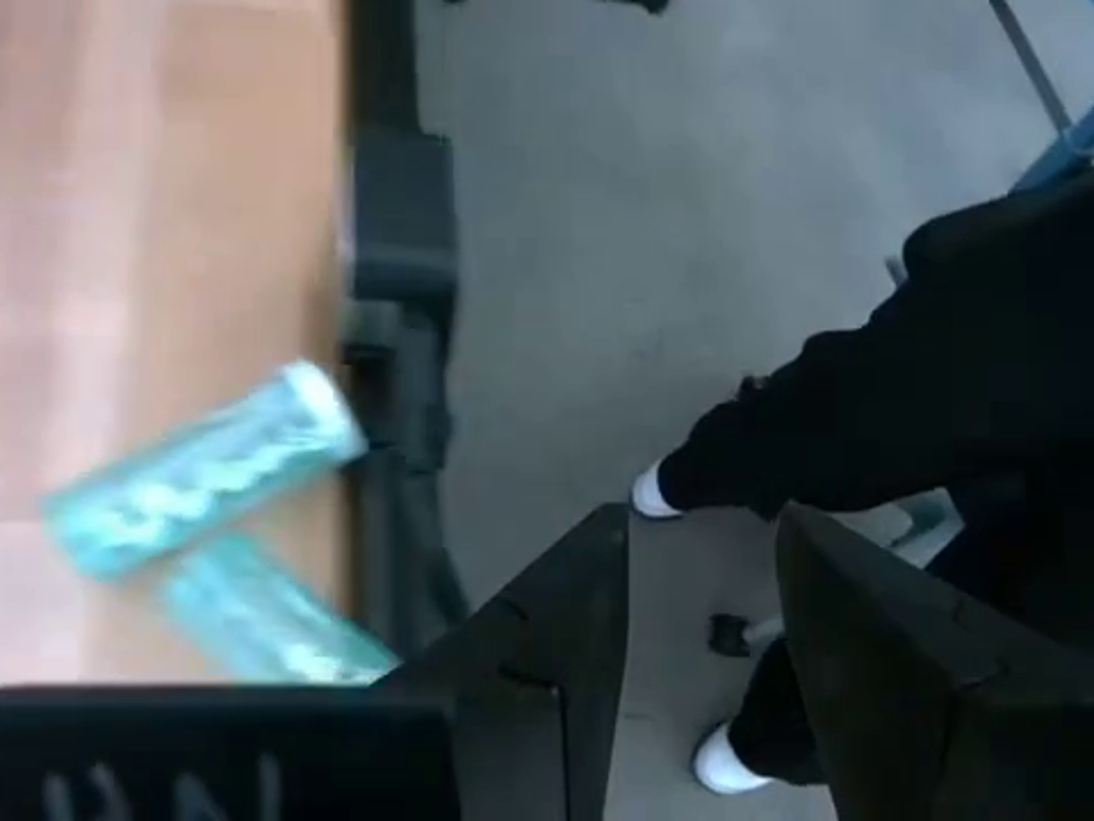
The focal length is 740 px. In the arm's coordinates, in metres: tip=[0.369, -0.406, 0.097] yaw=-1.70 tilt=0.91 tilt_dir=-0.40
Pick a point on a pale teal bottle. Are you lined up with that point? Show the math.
Pale teal bottle: pixel (251, 452)
Spot straight below the gripper: (552, 668)
Gap right in the picture ≈ -0.076 m
Gap up in the picture ≈ 0.037 m
Picture right, in the arm's axes = (cos(yaw), sin(yaw)) = (cos(-1.70), sin(-1.70)) = (-0.129, -0.992)
Picture up, in the arm's axes = (-sin(yaw), cos(yaw)) = (0.992, -0.129)
Move = gap right · picture right + gap up · picture up = -0.076 · (-0.129, -0.992) + 0.037 · (0.992, -0.129) = (0.047, 0.071) m
Goal = tip + move = (0.369, -0.406) + (0.047, 0.071) = (0.416, -0.335) m
Distance to move = √(0.047² + 0.071²) = 0.085 m
Lined up (within 0.02 m)? 0.085 ≥ 0.02, so no
